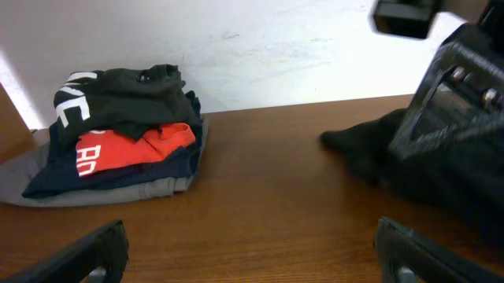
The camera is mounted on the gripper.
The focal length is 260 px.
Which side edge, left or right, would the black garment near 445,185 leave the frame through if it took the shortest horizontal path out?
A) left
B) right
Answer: B) right
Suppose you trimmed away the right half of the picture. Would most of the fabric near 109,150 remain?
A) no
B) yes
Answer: B) yes
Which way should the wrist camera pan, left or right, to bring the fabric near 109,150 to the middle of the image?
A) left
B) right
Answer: A) left
